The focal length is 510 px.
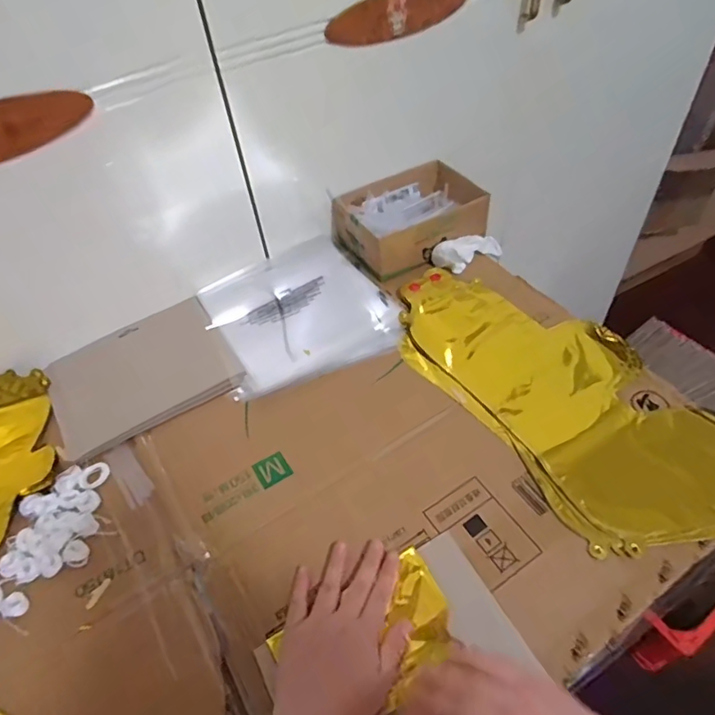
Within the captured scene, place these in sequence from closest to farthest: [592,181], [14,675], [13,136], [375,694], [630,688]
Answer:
[375,694] < [14,675] < [13,136] < [630,688] < [592,181]

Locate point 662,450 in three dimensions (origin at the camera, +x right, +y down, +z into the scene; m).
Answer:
(0.306, 0.093, 0.517)

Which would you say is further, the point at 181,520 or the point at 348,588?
the point at 181,520

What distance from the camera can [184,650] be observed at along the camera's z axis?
0.426 m

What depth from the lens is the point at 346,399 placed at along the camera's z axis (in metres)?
0.582

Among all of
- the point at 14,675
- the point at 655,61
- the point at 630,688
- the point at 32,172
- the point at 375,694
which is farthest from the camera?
the point at 655,61

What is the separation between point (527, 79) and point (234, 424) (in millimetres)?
1079

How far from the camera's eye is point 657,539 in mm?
461

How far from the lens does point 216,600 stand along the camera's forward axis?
1.476 feet

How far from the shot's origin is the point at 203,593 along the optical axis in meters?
0.455

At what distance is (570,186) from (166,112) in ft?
3.424

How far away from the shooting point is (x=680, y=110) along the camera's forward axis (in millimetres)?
1083

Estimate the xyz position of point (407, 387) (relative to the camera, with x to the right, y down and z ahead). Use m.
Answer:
(0.057, 0.034, 0.589)

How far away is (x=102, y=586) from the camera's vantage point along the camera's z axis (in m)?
0.465

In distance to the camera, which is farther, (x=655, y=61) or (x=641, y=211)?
(x=641, y=211)

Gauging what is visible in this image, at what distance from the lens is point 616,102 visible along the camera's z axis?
112.3 cm

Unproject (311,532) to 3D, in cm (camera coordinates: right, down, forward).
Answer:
(-4.3, 16.7, 49.0)

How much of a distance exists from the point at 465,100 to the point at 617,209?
1.541 feet

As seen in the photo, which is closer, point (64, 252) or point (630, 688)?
point (64, 252)

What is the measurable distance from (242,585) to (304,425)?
0.171m

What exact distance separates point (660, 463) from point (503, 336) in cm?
20.8

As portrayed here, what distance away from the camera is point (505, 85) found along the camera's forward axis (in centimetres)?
122.5

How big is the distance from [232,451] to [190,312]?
8.85 inches
